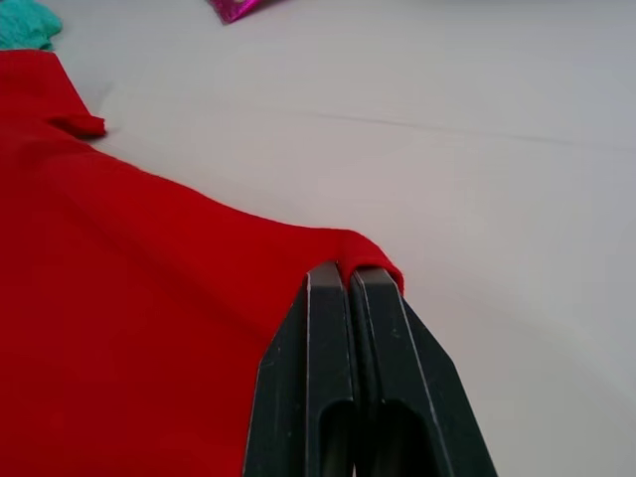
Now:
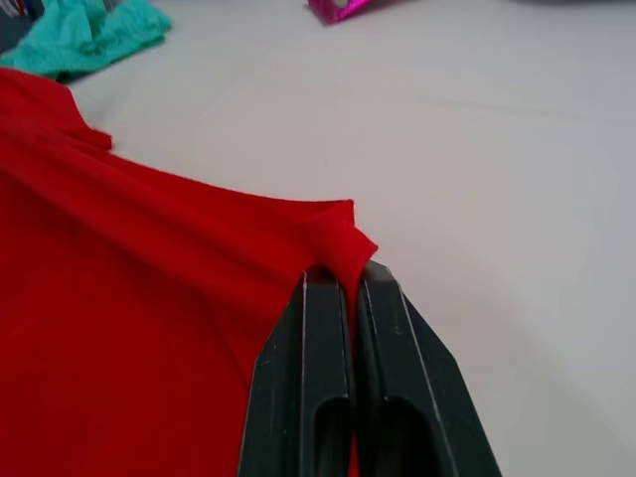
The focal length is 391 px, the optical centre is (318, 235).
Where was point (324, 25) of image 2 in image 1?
[222, 23]
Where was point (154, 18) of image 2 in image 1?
[36, 23]
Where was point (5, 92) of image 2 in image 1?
out of view
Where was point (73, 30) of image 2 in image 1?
out of view
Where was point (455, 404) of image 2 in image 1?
on the gripper
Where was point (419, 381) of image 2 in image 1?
on the gripper
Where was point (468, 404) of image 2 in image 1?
on the gripper
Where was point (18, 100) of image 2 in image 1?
out of view
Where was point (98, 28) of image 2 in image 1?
out of view
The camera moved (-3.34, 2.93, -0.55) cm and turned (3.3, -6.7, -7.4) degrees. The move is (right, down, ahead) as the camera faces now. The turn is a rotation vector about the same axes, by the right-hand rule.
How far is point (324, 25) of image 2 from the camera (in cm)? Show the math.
In image 1: (222, 23)
Lens distortion: small
With the camera's turn undone = (222, 23) rotated by (-3.3, 6.7, 7.4) degrees = (296, 47)
Parallax in x = 296 − 324 = -28 px
Pixels from centre = 296 − 318 = -22 px
Depth = (focal length × move right − pixels from centre × move ahead) ÷ parallax = (391 × (-3.34) − (-22) × (-0.55)) ÷ (-28) = (-1305.94 − 12.1) ÷ (-28) = -1318.04 ÷ (-28) = 47.1 cm
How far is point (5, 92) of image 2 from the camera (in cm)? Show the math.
In image 1: out of view, so can't triangulate
Estimated depth ≈ 32.9 cm
